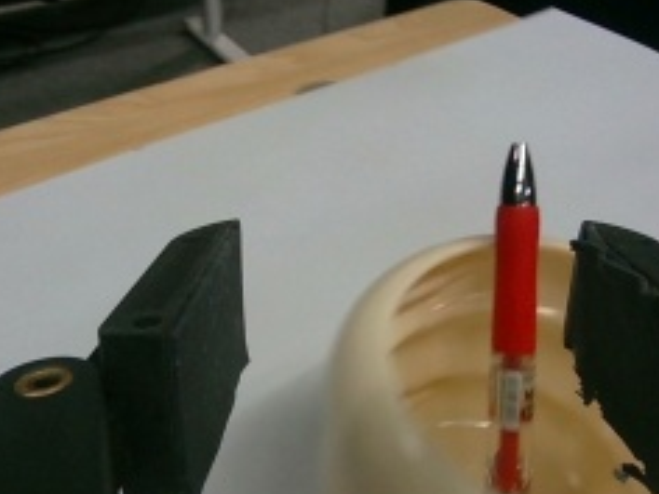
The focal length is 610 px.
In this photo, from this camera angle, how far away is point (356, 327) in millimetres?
144

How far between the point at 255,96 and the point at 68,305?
0.756ft

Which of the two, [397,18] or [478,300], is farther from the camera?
[397,18]

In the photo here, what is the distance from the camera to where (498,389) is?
155 mm

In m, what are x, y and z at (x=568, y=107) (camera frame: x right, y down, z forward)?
(0.166, -0.097, 0.414)

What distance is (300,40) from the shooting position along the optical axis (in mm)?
1917

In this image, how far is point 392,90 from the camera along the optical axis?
42.1cm

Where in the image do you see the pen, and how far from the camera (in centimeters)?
(515, 288), 14.9 centimeters

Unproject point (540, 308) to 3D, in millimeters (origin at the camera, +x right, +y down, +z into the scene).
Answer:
(62, 18, 176)

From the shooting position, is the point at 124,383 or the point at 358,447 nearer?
the point at 124,383

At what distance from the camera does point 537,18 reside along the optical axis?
20.58 inches

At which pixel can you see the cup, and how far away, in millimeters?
[417,467], 118 millimeters

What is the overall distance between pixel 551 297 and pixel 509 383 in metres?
0.033

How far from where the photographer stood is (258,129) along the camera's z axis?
37.6cm

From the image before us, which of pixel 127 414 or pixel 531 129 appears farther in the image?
pixel 531 129

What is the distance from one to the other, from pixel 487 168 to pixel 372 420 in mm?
259

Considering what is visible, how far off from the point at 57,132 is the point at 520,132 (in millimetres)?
301

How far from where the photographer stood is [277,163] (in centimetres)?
35.3

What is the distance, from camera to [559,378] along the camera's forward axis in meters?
0.189
